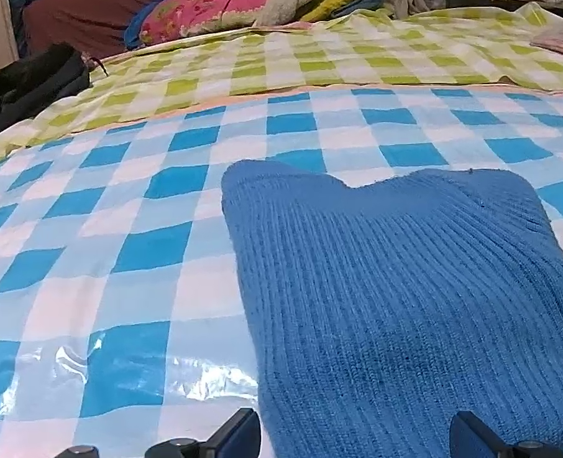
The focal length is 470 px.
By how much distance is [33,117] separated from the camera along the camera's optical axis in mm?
860

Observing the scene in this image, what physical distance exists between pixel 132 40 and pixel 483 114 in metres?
1.76

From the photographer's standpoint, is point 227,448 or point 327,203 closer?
point 227,448

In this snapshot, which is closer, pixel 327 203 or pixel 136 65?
pixel 327 203

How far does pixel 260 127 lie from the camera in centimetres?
52.0

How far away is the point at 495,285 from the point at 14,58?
8.140 feet

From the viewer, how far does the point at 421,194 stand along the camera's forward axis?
0.848ft

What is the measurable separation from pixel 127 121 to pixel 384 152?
0.39 metres

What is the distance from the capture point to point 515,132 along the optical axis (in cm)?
45.9

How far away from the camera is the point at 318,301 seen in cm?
18.7

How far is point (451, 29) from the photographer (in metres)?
1.01

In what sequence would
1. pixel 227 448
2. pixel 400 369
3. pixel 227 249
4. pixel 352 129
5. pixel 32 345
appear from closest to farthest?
pixel 227 448 → pixel 400 369 → pixel 32 345 → pixel 227 249 → pixel 352 129

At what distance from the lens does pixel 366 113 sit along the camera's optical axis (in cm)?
52.7

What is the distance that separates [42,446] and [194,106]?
517 millimetres

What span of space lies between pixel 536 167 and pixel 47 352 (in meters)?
0.42

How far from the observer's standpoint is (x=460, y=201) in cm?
24.3

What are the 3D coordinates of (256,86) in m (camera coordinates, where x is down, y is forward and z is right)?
(-0.212, 0.667, -0.042)

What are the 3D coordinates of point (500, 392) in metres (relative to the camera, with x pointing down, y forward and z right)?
(0.058, 0.146, 0.079)

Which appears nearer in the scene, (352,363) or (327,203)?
(352,363)

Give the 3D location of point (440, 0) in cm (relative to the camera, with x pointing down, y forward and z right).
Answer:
(-103.8, 179.3, 64.7)

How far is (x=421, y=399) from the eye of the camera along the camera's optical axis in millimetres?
150

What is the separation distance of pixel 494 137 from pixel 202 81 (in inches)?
19.07

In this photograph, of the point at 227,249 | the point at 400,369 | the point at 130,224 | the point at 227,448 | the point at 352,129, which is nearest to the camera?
the point at 227,448
